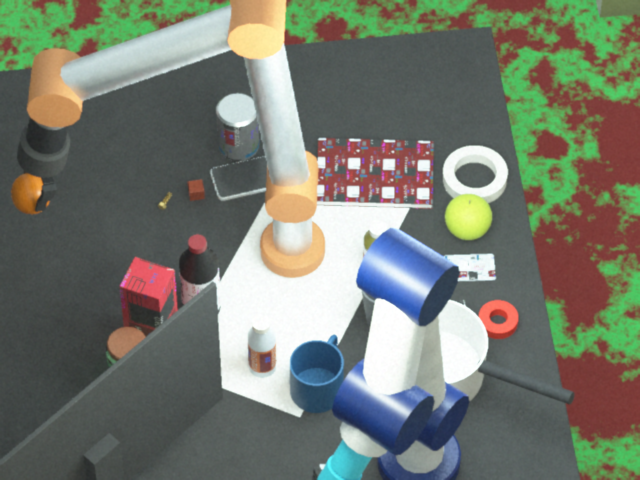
What's the distance from my viewpoint to the card at (474,266)? Answer: It's roughly 4.79 m from the lens.
The point at (207,363) and the box at (147,295): distance? Answer: That's roughly 0.20 m.
What is the distance between the camera and the block at (196,190)? Answer: Approximately 4.86 m.
How much distance lies between the block at (196,190) and the point at (175,203), point to point? Answer: Looks like 0.05 m.
